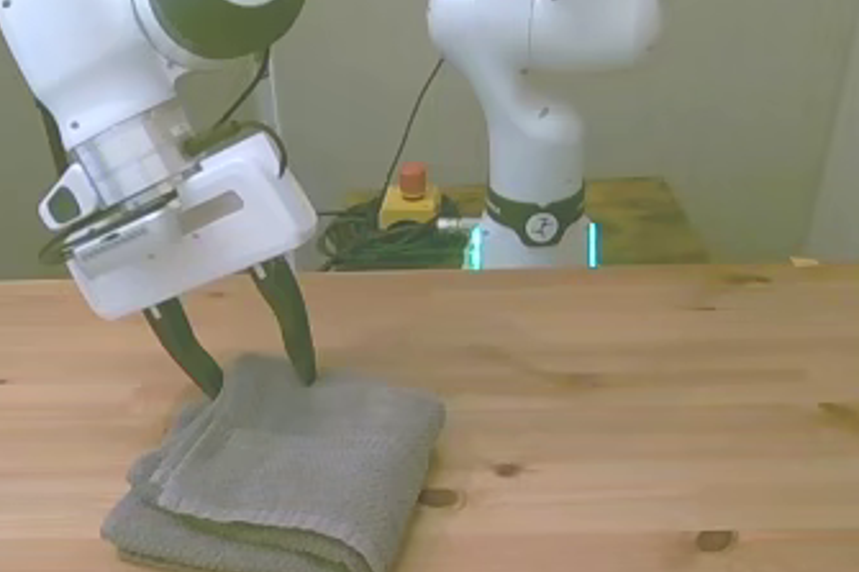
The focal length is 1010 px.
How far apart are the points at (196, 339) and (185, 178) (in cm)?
14.3
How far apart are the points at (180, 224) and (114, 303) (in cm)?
9.6
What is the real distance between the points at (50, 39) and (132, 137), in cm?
7.8
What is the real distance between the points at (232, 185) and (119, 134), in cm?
8.1
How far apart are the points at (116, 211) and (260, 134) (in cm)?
12.9
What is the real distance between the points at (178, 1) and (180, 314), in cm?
25.0
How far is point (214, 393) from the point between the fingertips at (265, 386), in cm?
4.2
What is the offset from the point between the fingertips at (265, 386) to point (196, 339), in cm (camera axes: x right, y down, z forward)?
-5.5, -3.6, 0.7
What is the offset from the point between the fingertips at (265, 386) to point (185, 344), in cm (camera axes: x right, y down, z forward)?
-6.0, -3.2, -0.5
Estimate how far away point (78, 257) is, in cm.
75.6
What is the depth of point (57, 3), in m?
0.65
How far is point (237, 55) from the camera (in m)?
0.64
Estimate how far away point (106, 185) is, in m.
0.69
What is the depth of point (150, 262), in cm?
73.9
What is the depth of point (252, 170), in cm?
67.4
